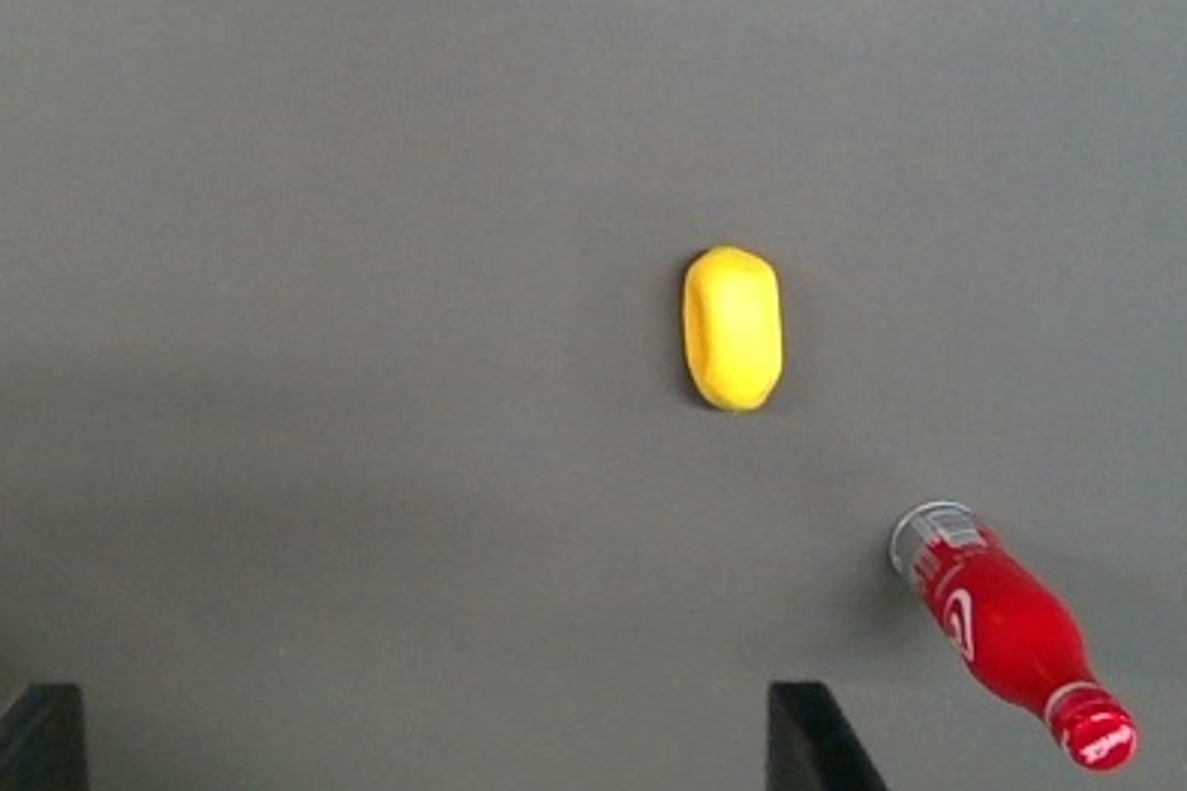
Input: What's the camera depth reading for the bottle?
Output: about 19.6 in
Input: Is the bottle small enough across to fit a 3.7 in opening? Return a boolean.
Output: true
